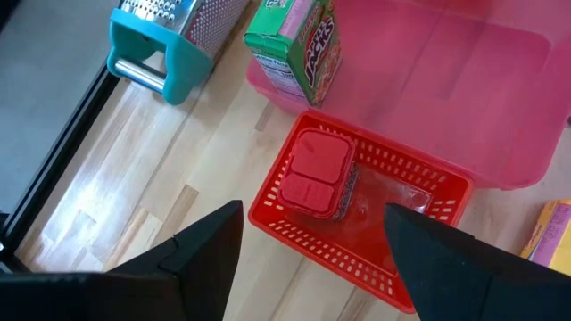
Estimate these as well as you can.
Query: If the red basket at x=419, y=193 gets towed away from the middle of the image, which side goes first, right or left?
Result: right
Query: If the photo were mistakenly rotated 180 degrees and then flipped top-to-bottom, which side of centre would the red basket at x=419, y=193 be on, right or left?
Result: left
